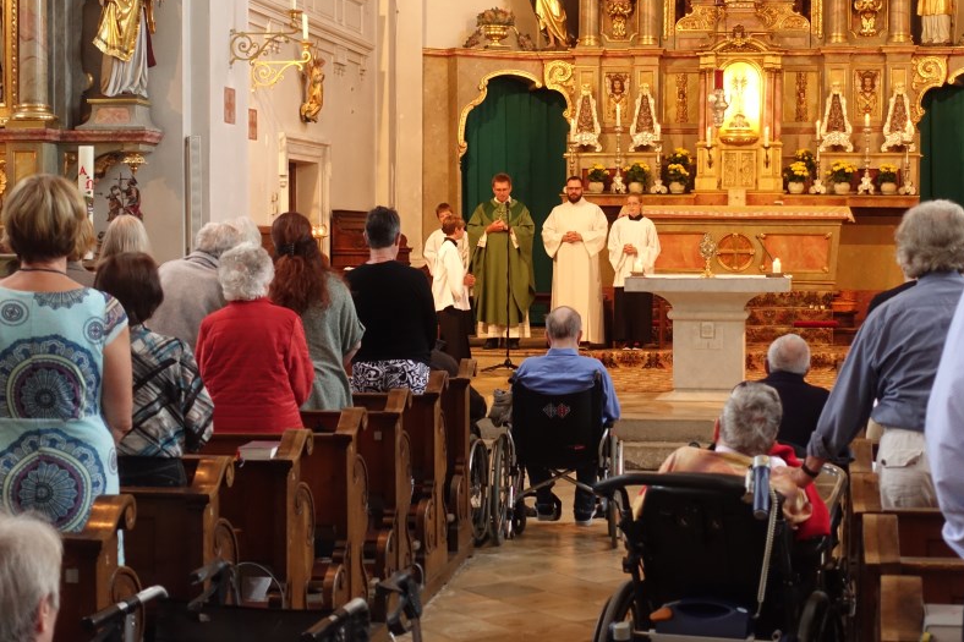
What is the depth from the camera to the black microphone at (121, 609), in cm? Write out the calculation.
Edges: (89, 630), (167, 591)
True size across the line of sight ≈ 17.0 cm
Size in the image = √((167 − 89)² + (630 − 591)²) = 87 px
Focal length ≈ 1530 px
Distance = focal length × true size / size in the image = 1530 × 17.0 / 87 = 299.0 cm
